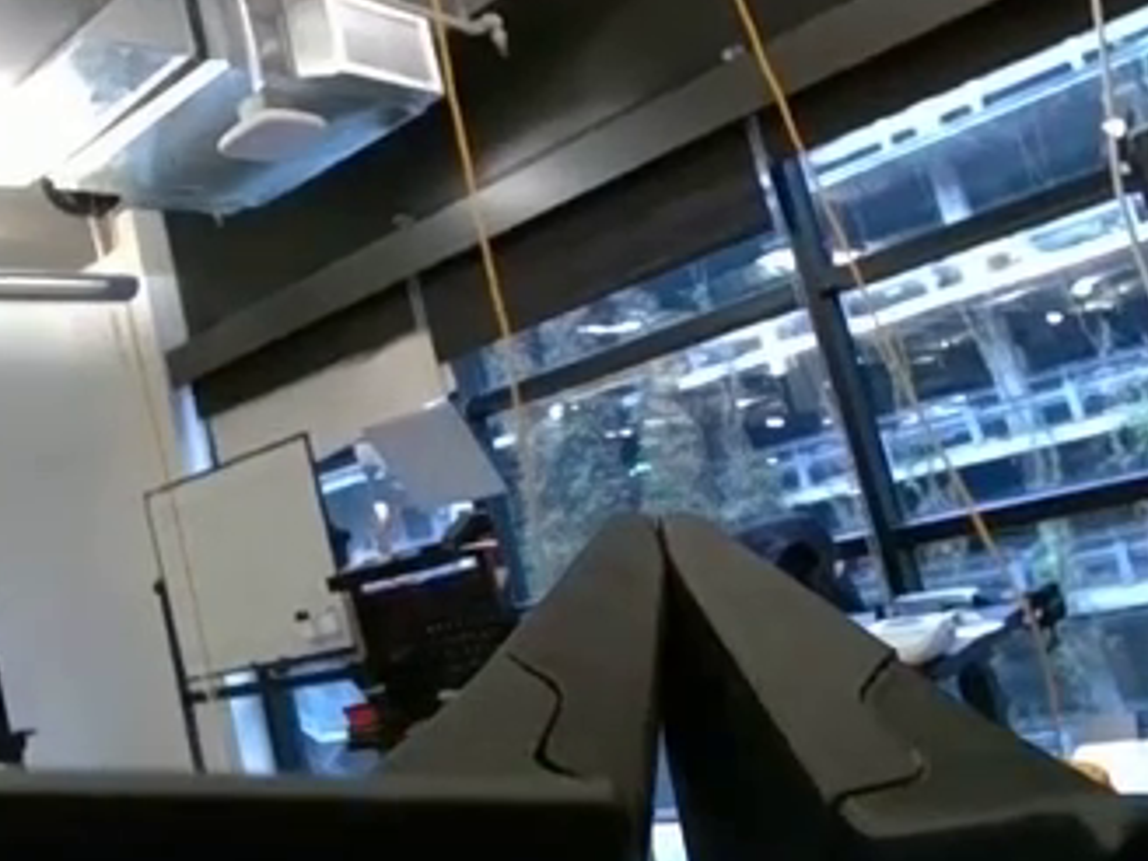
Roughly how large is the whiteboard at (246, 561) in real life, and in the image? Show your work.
Real span ≈ 77.1 cm
Edge pixels: (224, 463), (269, 658)
Span in the image = √((269 − 224)² + (658 − 463)²) = 200 px
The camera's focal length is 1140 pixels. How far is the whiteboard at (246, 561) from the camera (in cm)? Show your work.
Depth = focal length × real span / span in the image = 1140 × 77.1 / 200 = 439.5 cm
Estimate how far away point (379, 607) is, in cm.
264.4
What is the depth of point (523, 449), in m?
4.09
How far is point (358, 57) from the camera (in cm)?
362.8
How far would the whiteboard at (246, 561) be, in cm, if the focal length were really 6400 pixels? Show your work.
Depth = focal length × real span / span in the image = 6400 × 77.1 / 200 = 2467.2 cm
